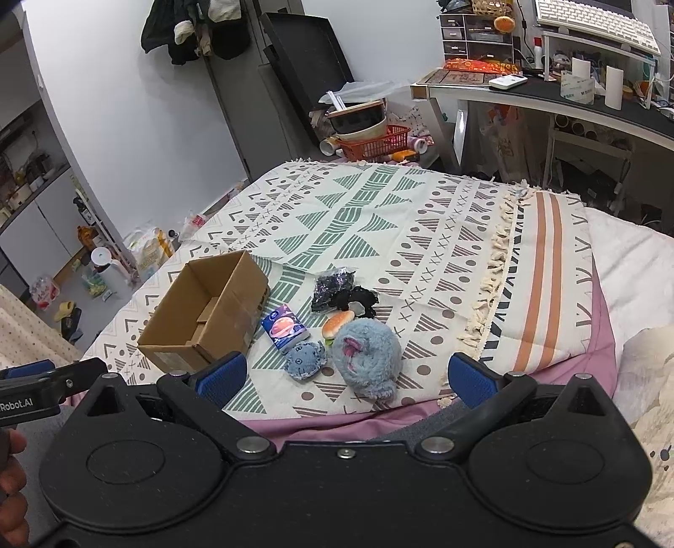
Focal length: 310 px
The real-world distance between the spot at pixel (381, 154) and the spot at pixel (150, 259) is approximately 114.4 centimetres.
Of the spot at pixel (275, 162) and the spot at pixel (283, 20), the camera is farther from the spot at pixel (275, 162).
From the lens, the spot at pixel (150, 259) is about 127.7 centimetres away.
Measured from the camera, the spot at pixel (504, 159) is 83.7 centimetres away.
